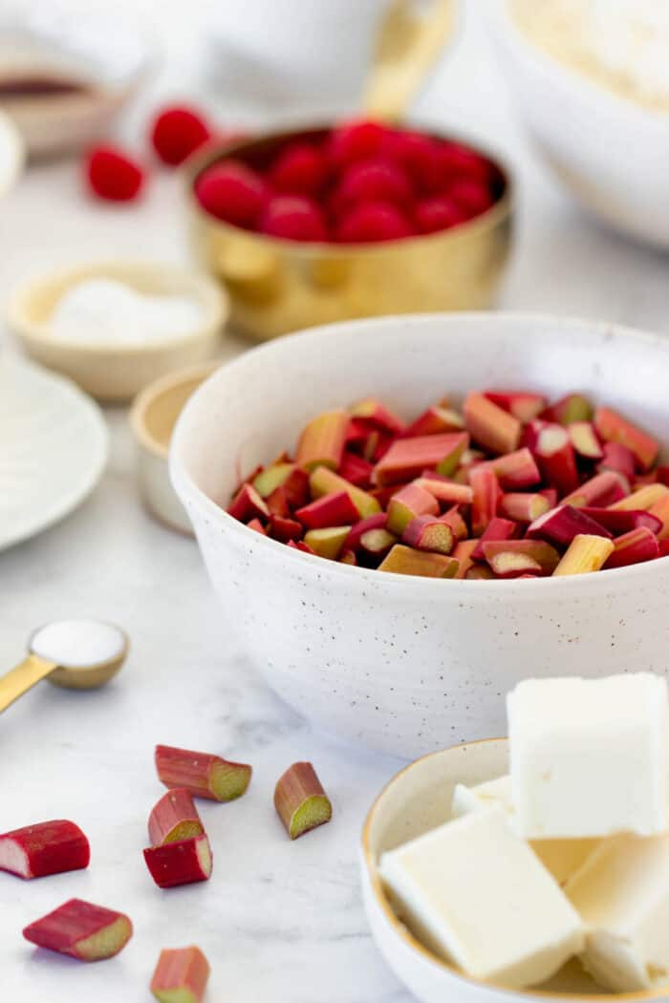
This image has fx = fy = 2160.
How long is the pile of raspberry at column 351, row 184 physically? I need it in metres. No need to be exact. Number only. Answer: 0.09
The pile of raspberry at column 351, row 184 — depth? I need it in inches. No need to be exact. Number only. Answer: 26
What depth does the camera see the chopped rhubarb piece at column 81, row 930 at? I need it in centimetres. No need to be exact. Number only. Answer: 45
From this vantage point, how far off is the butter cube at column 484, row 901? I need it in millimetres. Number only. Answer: 421
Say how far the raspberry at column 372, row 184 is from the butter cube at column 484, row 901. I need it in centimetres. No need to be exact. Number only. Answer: 28
